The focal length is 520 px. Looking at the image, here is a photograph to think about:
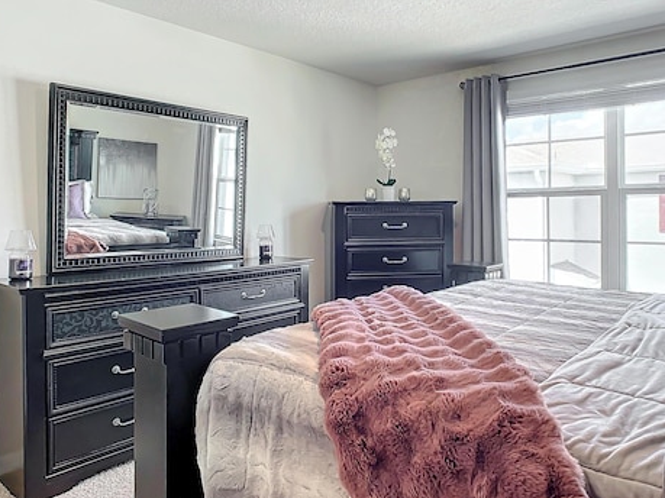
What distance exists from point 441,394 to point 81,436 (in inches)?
82.2

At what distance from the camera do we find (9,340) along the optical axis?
7.85 feet

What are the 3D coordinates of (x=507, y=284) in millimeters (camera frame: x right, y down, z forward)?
(900, 179, 2639)

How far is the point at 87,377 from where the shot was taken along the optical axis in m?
2.48

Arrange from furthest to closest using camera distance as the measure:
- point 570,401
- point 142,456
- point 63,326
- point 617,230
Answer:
point 617,230 > point 63,326 > point 142,456 > point 570,401

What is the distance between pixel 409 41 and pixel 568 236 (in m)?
1.84

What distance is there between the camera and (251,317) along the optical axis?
10.2 ft

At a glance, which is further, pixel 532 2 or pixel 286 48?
pixel 286 48

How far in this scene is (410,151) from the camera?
4.46 meters

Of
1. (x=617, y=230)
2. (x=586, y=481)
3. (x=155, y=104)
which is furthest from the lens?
(x=617, y=230)

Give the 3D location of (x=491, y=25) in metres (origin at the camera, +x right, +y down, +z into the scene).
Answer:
(1.00, -1.40, 3.12)

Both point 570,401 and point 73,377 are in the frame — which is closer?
point 570,401

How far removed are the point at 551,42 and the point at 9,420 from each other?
151 inches

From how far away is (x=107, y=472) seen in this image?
2.56 meters

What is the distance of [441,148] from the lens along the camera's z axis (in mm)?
4284

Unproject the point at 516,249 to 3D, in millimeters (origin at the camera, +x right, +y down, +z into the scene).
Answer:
(1453, 2, 4040)

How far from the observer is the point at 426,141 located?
437cm

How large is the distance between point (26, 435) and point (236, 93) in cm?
231

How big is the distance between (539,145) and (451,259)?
3.65 feet

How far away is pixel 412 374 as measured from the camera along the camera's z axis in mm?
1066

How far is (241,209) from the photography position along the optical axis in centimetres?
352

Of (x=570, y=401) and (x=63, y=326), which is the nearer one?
(x=570, y=401)

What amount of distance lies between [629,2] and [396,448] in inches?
114
